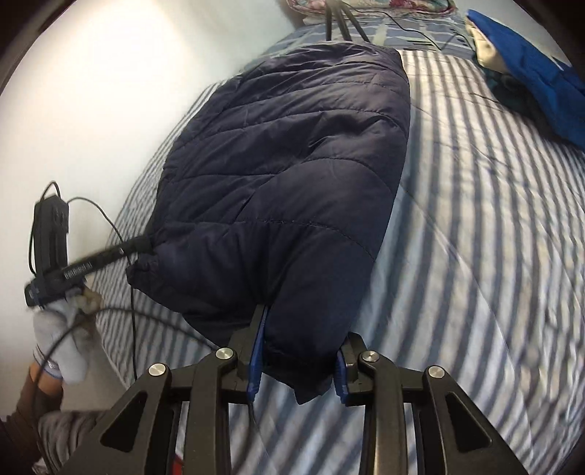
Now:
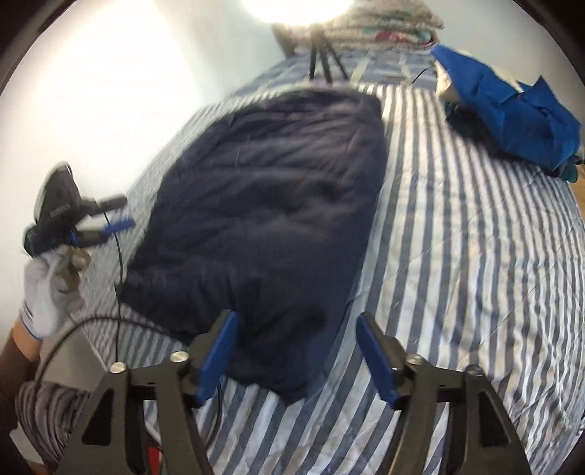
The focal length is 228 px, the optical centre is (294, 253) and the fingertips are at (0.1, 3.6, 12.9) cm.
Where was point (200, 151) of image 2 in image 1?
[206, 118]
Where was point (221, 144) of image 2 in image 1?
[228, 109]
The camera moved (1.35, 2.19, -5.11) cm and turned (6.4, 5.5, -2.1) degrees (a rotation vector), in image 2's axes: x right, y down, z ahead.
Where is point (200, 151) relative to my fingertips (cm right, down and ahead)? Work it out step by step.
In image 1: (206, 118)
Lens distortion: too large to triangulate
Depth by eye ≈ 27.2 cm
Right of the camera ≈ -13.0 cm
Down from the camera ≈ -14.1 cm
From the fingertips = (right, down, depth) - fingertips = (-13.0, -14.1, 27.2) - (0.1, 3.6, 12.9) = (-13.1, -17.7, 14.3) cm
Is that point where the fingertips would close? no
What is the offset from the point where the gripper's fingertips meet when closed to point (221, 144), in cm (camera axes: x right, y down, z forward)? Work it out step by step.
In image 1: (228, 109)
Lens distortion: too large to triangulate
Depth by eye ≈ 27.2 cm
Right of the camera ≈ -9.9 cm
Down from the camera ≈ -14.7 cm
From the fingertips = (right, down, depth) - fingertips = (-9.9, -14.7, 27.2) - (0.1, 3.6, 12.9) = (-10.0, -18.3, 14.3) cm
Is that point where the fingertips would close? no
